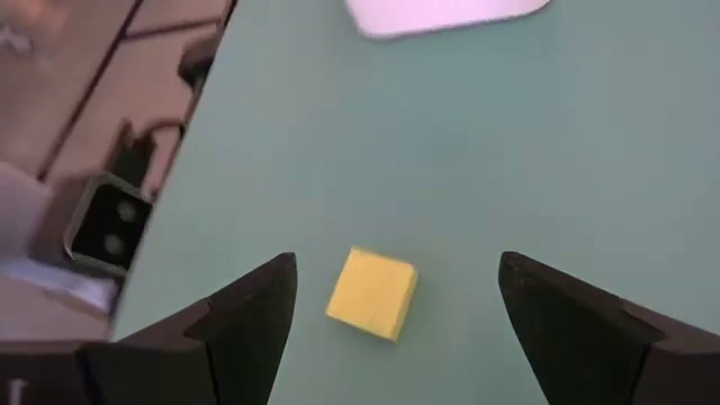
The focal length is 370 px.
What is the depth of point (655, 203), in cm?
15.2
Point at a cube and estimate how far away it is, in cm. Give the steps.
Location: (368, 304)
Edges: (360, 329), (386, 258)
Apparent size = sqrt((386 - 360)^2 + (329 - 258)^2) = 76 px
True size ≈ 3.1 cm
Depth = focal length * true size / apparent size = 370 * 3.1 / 76 = 15.1 cm
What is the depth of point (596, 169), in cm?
16.5
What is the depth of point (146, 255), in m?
0.215
